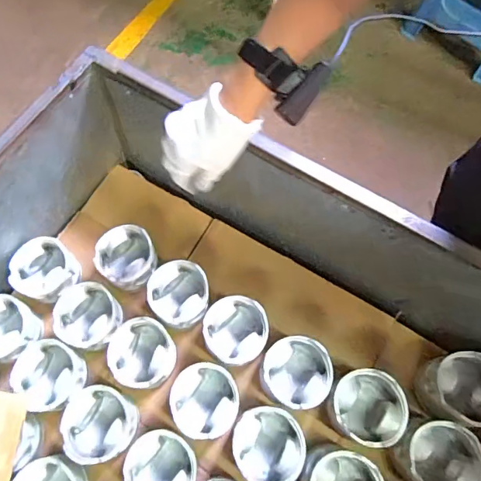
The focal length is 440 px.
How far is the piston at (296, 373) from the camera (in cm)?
62.7
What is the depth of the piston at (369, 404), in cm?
60.6
